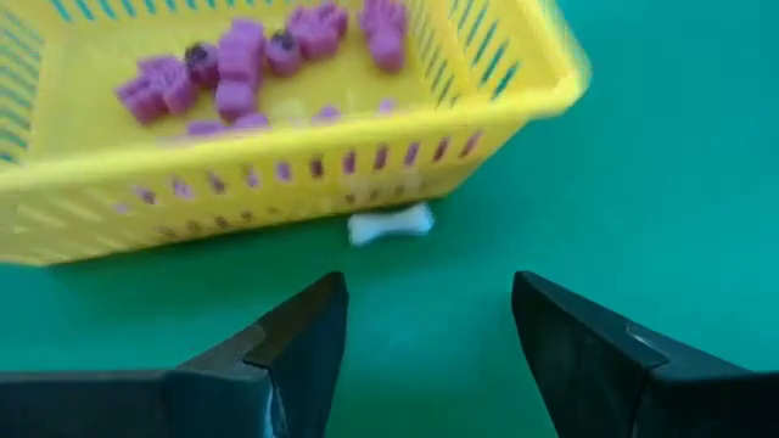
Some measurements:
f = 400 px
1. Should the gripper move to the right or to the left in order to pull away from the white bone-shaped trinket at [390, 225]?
Right.
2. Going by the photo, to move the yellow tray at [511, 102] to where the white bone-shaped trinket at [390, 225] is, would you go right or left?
Left.
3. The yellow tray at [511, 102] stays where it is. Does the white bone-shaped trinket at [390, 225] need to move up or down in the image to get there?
Up.
